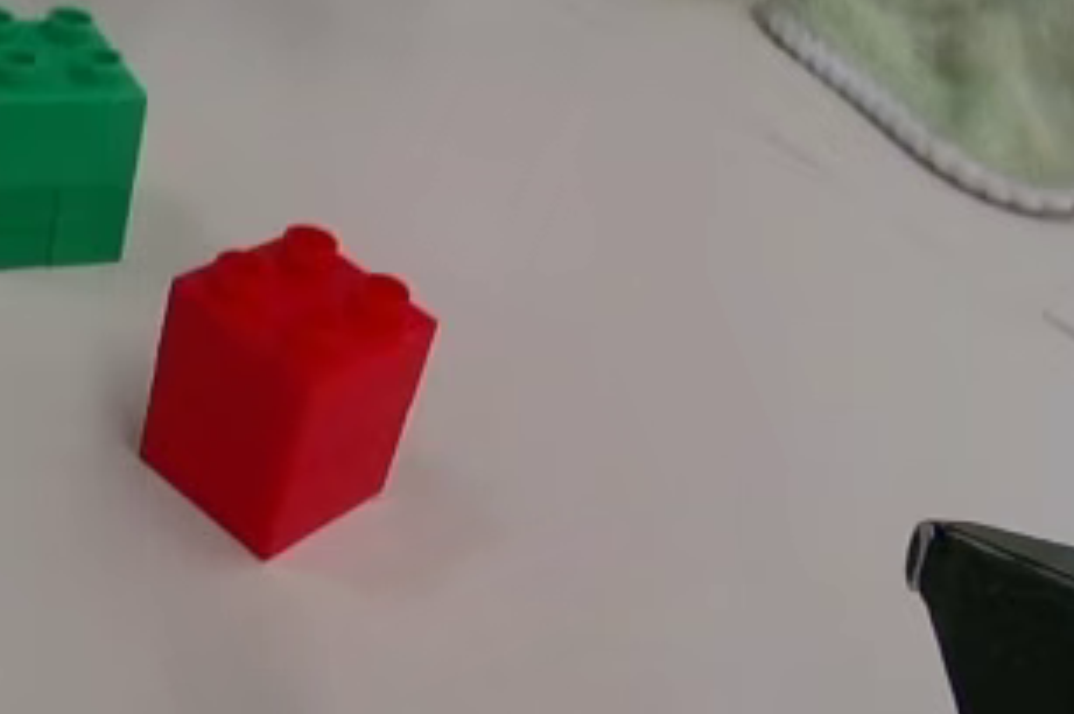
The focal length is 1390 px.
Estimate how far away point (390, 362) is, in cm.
21.5
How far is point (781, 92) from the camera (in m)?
0.45
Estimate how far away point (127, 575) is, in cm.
21.5
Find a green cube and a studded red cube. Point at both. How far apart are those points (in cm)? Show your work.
Green cube: pixel (40, 106), depth ~ 24.8 cm
Studded red cube: pixel (288, 372), depth ~ 20.6 cm
Difference in the image plane ~ 6.9 cm
Depth difference = 24.8 - 20.6 = 4.2 cm
Total distance = sqrt(difference in the image plane**2 + depth difference**2) = sqrt(6.9**2 + 4.2**2) = 8.1 cm
